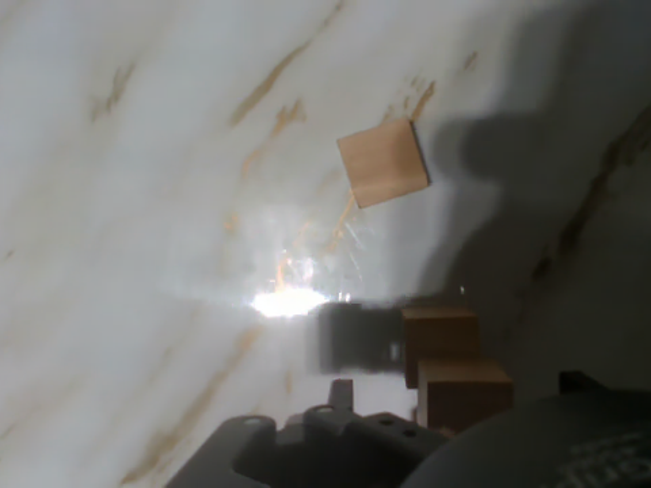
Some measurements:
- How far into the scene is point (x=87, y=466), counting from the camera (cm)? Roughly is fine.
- about 27 centimetres
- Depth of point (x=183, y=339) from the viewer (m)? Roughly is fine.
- about 0.26 metres
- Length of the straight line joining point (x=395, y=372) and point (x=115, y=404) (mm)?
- about 121 millimetres
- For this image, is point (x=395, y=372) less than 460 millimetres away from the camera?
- yes
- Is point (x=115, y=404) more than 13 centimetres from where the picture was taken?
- yes
